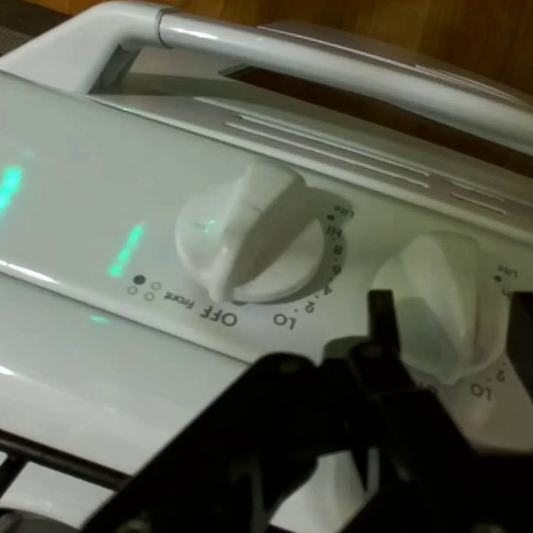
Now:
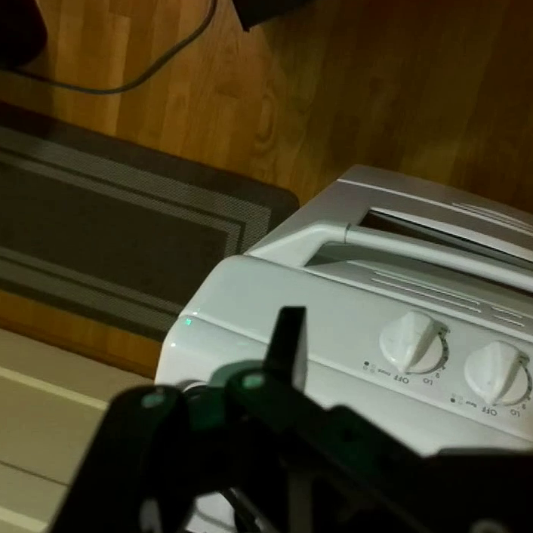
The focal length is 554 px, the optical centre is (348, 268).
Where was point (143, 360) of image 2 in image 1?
hidden
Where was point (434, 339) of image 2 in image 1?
[308, 227]
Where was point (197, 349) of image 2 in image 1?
out of view
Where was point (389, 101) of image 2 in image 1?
out of view
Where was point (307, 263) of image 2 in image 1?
[97, 88]
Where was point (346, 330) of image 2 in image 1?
[108, 204]
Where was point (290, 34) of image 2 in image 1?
out of view
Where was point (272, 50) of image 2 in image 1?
out of view
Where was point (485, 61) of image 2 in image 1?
out of view
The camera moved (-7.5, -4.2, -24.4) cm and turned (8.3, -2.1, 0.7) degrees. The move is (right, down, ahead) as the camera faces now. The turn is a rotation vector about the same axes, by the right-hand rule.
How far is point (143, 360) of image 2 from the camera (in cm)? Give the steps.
Same point in image 1: hidden, so can't triangulate
Depth ~ 154.2 cm
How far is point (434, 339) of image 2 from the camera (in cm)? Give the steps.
Same point in image 1: (308, 227)
Lens distortion: small
Corrected for the turn = (308, 227) rotated by (-8.3, 2.1, -0.7) degrees = (328, 308)
Disparity in x = 328 - 434 = -106 px
Pixels from centre = 328 - 348 = -20 px
Depth = (focal length * move right - pixels from centre * move ahead) / disparity = (554 * (-7.5) - (-20) * (-24.4)) / (-106) = (-4155 - 488) / (-106) = -4643 / (-106) = 43.8 cm
